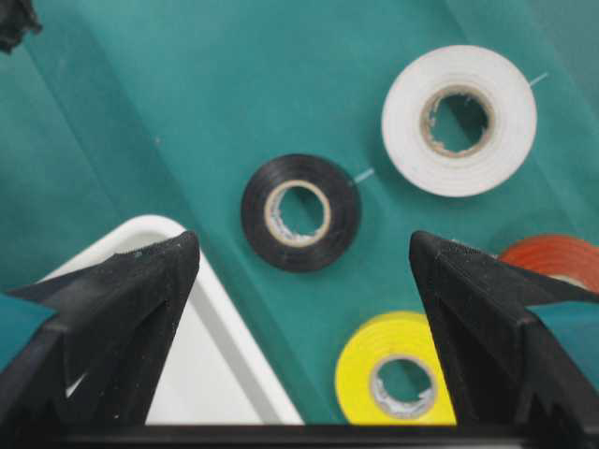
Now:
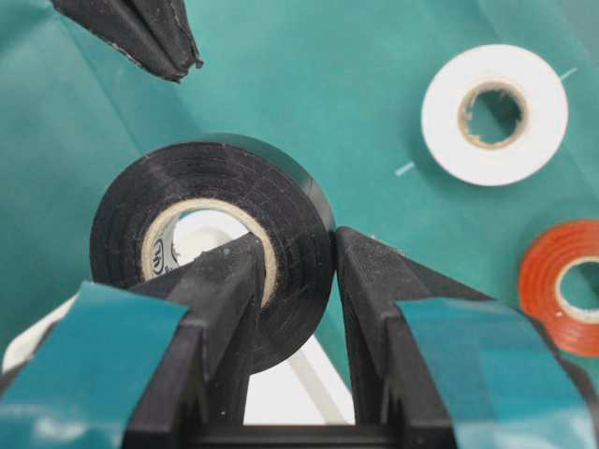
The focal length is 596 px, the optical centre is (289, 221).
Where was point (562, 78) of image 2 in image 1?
[531, 83]
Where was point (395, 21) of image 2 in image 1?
[357, 17]
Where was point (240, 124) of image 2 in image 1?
[189, 122]
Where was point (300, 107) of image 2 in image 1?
[254, 105]
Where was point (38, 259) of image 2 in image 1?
out of view
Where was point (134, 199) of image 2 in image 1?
moved
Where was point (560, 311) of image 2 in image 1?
hidden
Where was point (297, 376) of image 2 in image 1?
[244, 394]
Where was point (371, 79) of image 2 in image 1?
[330, 77]
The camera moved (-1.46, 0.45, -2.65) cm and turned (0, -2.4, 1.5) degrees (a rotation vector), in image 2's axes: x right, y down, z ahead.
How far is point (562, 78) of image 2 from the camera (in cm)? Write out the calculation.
Match in image 1: (531, 83)
Lens distortion: small
With the camera's turn undone = (531, 83) rotated by (0, 2.4, -1.5) degrees = (557, 74)
Parallax in x = 557 - 562 = -5 px, too small to triangulate
Depth by eye ~ 32.9 cm
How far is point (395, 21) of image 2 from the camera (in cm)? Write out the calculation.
Match in image 1: (357, 17)
Lens distortion: small
With the camera's turn undone = (357, 17) rotated by (0, 2.4, -1.5) degrees = (377, 14)
Parallax in x = 377 - 395 = -18 px
Pixels from centre = 377 - 289 = 88 px
Depth = (focal length * move right - pixels from centre * move ahead) / parallax = (596 * (-1.46) - 88 * (-2.65)) / (-18) = (-870.16 - (-233.2)) / (-18) = -636.96 / (-18) = 35.4 cm
